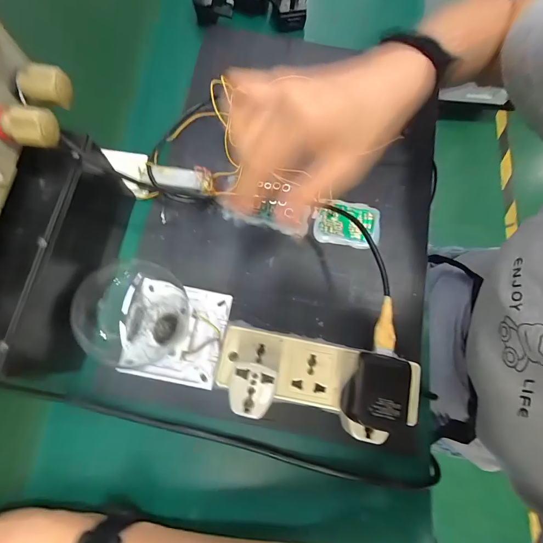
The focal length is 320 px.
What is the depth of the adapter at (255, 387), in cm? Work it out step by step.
Opposite edges: (252, 363), (252, 419)
Physical size ≈ 4.4 cm
Size in the image = 419 - 363 = 56 px
Depth = focal length * physical size / size in the image = 320 * 4.4 / 56 = 25.1 cm
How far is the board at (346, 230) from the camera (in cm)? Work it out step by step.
Opposite edges: (312, 218), (380, 227)
Physical size ≈ 7.2 cm
Size in the image = sqrt((380 - 312)^2 + (227 - 218)^2) = 69 px
Depth = focal length * physical size / size in the image = 320 * 7.2 / 69 = 33.4 cm
